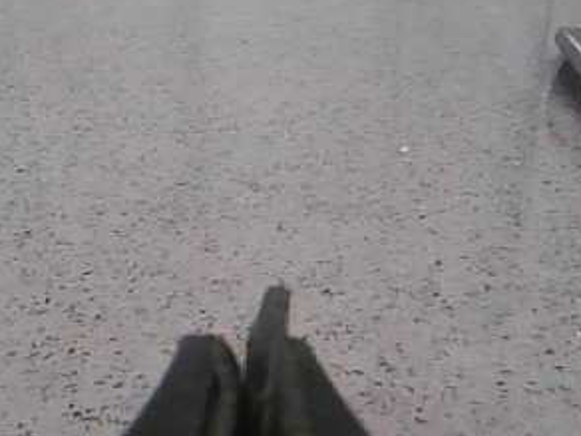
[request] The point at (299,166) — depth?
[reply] roughly 15.5 inches
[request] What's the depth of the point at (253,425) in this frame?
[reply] roughly 4.4 inches
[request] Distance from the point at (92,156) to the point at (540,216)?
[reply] roughly 7.1 inches
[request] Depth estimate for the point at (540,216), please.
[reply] roughly 13.8 inches
